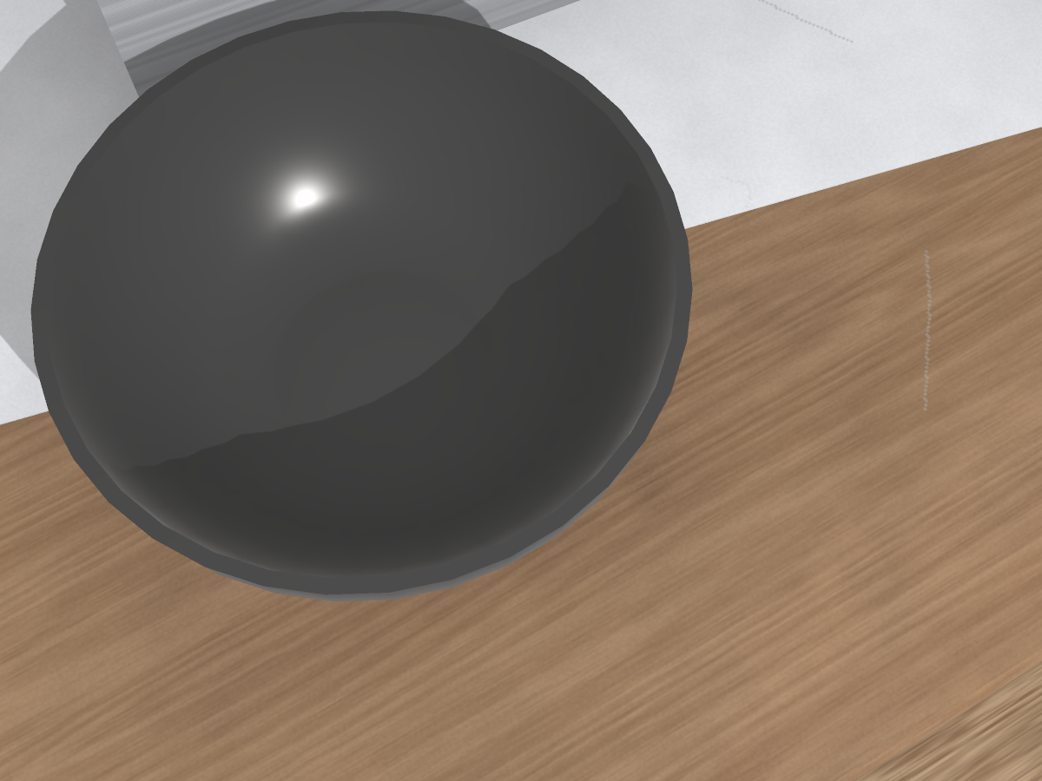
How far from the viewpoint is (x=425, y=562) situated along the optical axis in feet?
0.877

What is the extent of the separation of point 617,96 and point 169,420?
0.135 metres

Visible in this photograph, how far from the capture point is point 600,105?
0.279 meters

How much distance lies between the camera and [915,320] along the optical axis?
0.313 m

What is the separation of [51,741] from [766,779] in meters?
0.144

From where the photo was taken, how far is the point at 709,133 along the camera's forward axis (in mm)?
333

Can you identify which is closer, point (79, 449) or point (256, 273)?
point (79, 449)

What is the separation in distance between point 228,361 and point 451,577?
0.301 ft

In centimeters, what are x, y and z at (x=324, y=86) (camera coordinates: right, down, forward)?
(-4.3, -6.7, 30.0)

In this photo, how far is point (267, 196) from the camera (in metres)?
0.308

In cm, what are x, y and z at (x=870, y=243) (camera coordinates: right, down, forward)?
(8.2, -3.5, 32.1)

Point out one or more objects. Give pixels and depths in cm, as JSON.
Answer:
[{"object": "bowl", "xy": [362, 305], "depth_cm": 31.0}]

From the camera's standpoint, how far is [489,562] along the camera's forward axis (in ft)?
0.788

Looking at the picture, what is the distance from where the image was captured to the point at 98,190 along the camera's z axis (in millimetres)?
278

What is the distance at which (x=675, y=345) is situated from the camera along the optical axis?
0.257 meters

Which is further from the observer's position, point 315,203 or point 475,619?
point 315,203

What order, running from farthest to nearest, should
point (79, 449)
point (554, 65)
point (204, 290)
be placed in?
point (204, 290)
point (554, 65)
point (79, 449)

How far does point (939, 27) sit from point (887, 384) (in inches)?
4.00
